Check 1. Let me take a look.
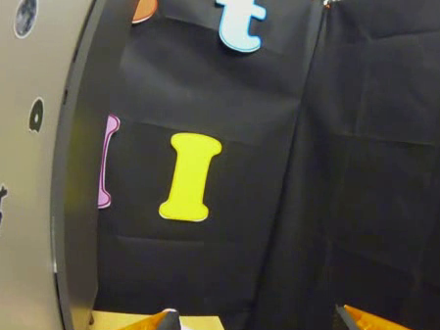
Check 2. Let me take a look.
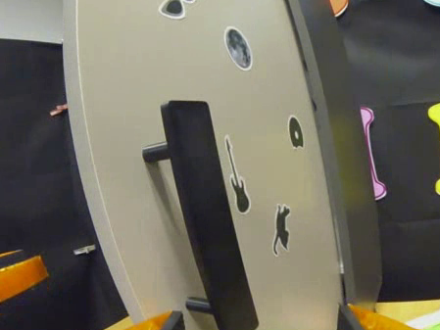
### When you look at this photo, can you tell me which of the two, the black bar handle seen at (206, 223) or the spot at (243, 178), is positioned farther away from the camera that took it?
The spot at (243, 178)

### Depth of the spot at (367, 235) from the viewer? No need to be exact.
Around 0.50 metres

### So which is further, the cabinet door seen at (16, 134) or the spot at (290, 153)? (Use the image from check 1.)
The spot at (290, 153)

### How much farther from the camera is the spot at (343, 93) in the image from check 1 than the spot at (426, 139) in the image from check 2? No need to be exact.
0.17 metres

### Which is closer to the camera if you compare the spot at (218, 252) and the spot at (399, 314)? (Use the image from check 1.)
The spot at (399, 314)

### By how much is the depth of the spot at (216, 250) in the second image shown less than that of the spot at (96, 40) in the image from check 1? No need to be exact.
0.25 metres

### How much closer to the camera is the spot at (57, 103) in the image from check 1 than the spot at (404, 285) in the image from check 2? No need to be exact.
0.45 metres

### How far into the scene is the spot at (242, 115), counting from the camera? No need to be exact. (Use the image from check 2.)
Around 0.24 metres

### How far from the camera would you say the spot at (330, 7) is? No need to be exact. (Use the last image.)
Around 0.58 metres

